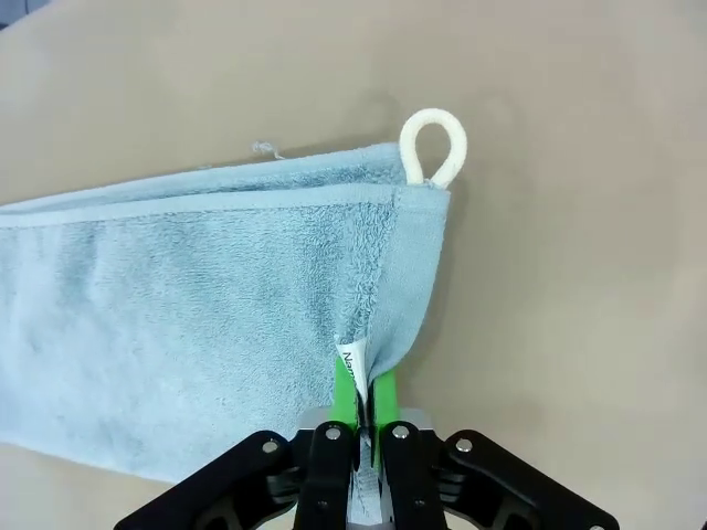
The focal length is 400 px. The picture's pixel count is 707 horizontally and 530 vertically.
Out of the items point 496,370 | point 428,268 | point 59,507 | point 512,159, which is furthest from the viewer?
point 59,507

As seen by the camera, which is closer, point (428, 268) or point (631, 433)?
point (428, 268)

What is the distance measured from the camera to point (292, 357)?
170 mm

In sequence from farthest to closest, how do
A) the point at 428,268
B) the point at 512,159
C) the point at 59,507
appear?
the point at 59,507 → the point at 512,159 → the point at 428,268

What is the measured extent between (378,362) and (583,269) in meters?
0.114

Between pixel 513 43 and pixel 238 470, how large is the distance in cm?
19.3

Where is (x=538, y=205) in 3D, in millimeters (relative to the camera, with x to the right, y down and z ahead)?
(83, -32, 168)

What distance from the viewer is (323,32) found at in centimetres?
15.0

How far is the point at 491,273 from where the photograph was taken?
17.6cm

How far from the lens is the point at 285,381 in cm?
17.2

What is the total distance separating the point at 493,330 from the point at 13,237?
0.886 feet

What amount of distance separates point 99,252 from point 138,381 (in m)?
0.070

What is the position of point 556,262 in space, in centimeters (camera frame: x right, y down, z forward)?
(9.5, -0.6, 17.4)

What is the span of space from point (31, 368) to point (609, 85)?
0.362m

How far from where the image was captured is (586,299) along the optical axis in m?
0.178

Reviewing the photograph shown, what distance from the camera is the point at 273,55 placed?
15.3cm

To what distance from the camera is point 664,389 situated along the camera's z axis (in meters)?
0.192

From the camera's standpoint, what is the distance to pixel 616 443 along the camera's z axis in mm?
202

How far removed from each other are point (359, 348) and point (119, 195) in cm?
13.3

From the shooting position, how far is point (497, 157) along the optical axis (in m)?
0.163

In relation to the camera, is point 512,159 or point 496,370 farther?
point 496,370

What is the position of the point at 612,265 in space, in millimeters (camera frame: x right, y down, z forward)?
(130, -5, 174)

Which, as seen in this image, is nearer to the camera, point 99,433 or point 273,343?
point 273,343
